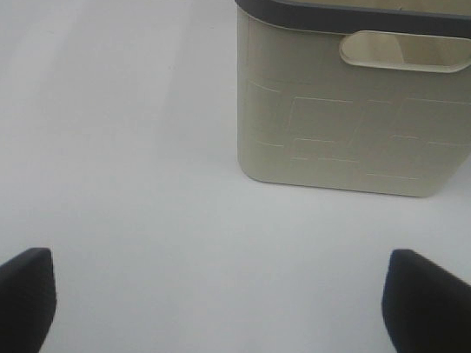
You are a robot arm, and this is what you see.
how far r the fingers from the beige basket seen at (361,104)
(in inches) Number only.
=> 10.3
